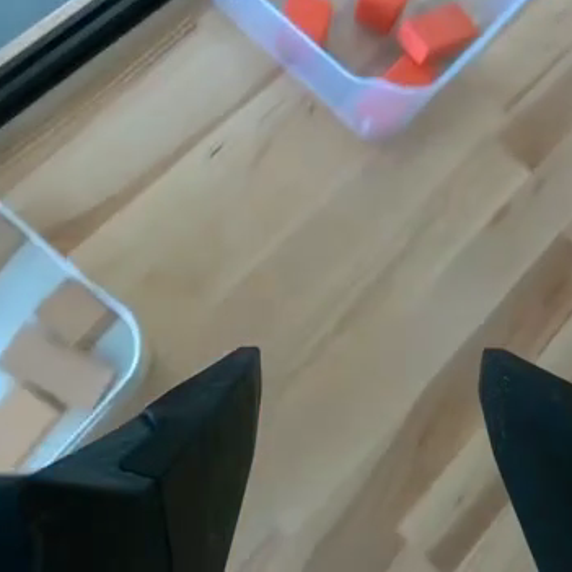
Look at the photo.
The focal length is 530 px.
Query: State whether the block at column 437, row 33 appears left or right of the gripper.
Result: right
Query: Teleop question: on the wrist feed, do I drive up or down to aim at the block at column 437, row 33?
Result: up
Query: How far forward, along the gripper's axis, is the block at column 437, row 33 from the tips of the jaws, in metres? A rough figure will do.
Result: 0.30 m
